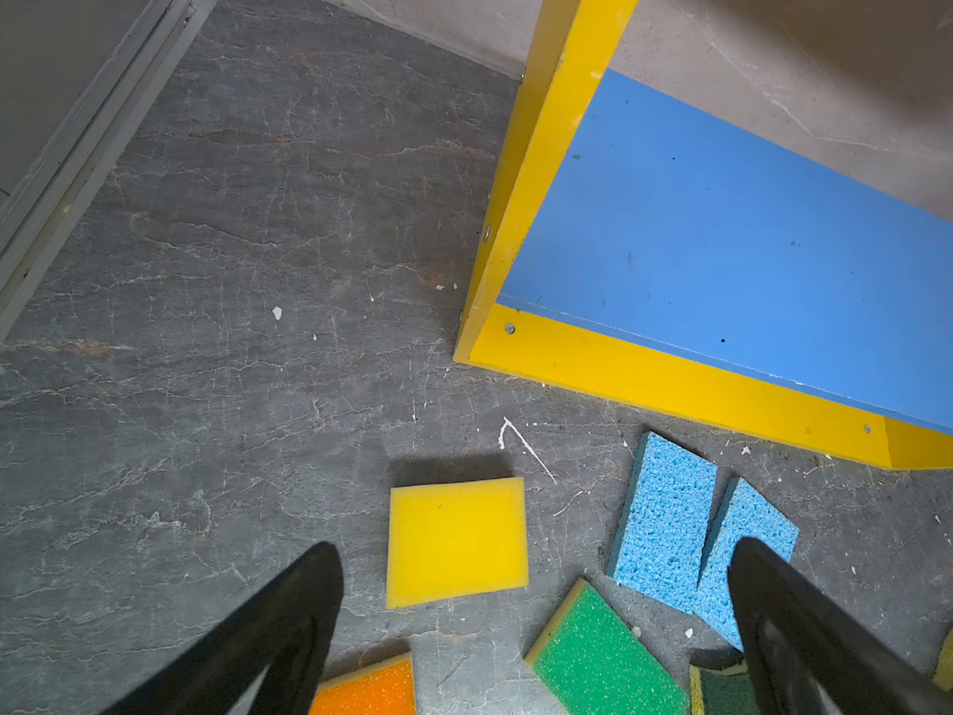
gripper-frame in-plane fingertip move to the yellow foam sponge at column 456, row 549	5.5 cm to the left; 16.3 cm down
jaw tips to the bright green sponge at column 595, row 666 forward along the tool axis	10.2 cm
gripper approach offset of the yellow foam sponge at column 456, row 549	13.0 cm
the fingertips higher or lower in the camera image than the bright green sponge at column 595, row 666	higher
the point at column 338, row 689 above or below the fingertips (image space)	below
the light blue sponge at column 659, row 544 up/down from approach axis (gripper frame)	21.3 cm down
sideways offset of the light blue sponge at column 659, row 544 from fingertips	10.8 cm to the right
